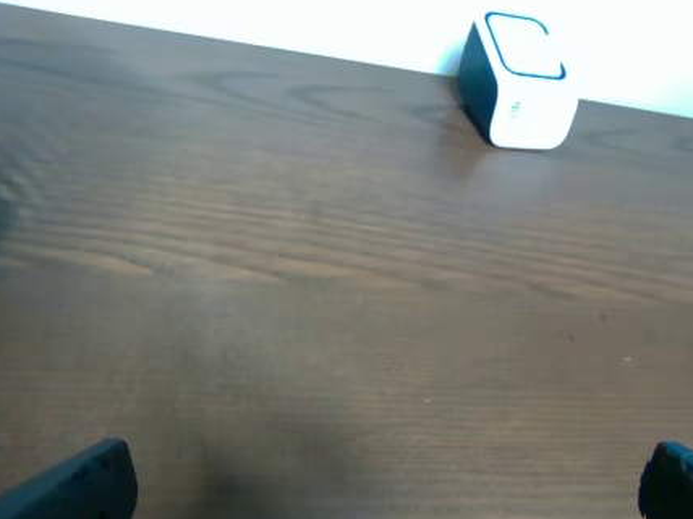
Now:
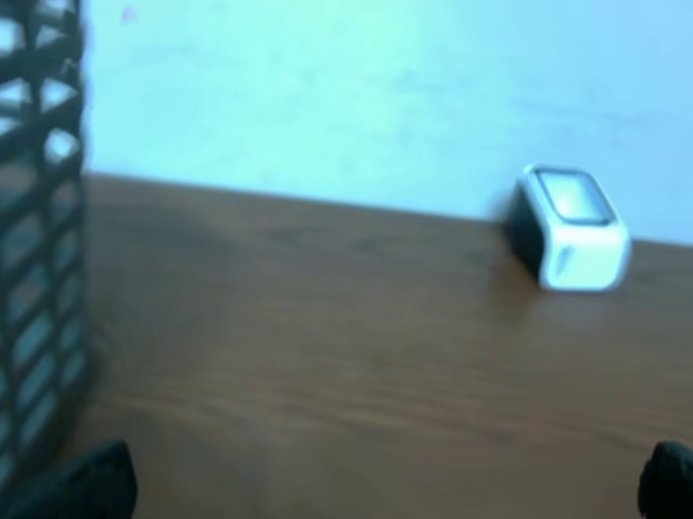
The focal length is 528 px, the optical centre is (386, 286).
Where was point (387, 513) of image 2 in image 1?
[323, 356]
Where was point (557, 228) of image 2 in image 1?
[507, 82]
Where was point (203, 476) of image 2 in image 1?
[128, 323]
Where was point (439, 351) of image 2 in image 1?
[379, 205]
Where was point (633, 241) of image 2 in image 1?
[582, 101]
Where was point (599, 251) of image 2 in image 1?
[549, 108]
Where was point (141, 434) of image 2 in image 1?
[57, 283]
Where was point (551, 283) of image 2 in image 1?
[500, 141]
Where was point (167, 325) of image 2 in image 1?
[80, 173]
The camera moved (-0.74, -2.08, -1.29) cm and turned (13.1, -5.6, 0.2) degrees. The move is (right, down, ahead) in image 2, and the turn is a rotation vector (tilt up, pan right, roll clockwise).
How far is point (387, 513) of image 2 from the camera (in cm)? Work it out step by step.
In image 1: (323, 356)
Lens distortion: small
Corrected for the turn = (323, 356) rotated by (-13.1, 5.6, -0.2) degrees = (373, 484)
Disparity in y = 484 - 513 = -29 px
Pixels from centre = 484 - 286 = 198 px
Depth = (focal length × move down - pixels from centre × move ahead) / disparity = (528 × (-2.08) - 198 × (-1.29)) / (-29) = (-1098.24 - (-255.42)) / (-29) = -842.82 / (-29) = 29.1 cm
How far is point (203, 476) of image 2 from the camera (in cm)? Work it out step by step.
In image 1: (128, 323)
Lens distortion: small
Corrected for the turn = (128, 323) rotated by (-13.1, 5.6, -0.2) degrees = (180, 445)
Disparity in y = 445 - 476 = -31 px
Pixels from centre = 445 - 286 = 159 px
Depth = (focal length × move down - pixels from centre × move ahead) / disparity = (528 × (-2.08) - 159 × (-1.29)) / (-31) = (-1098.24 - (-205.11)) / (-31) = -893.13 / (-31) = 28.8 cm
